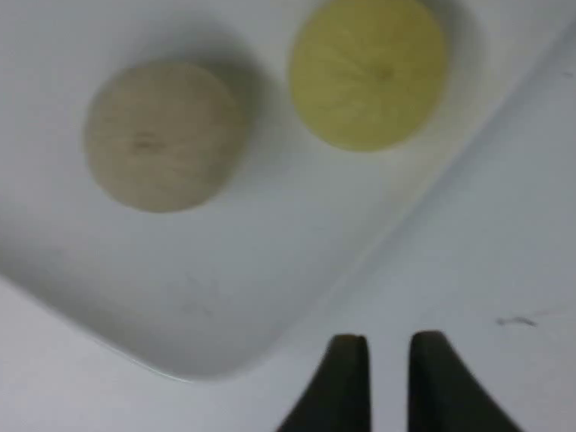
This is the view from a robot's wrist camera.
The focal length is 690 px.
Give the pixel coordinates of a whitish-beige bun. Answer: column 164, row 137
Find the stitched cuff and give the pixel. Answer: I don't see the stitched cuff anywhere in the frame.
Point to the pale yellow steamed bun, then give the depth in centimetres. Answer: column 367, row 69, 21.8 cm
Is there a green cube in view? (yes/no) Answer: no
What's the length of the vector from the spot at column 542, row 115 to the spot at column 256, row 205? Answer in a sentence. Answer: The real-world distance between the spot at column 542, row 115 and the spot at column 256, row 205 is approximately 11.9 cm.
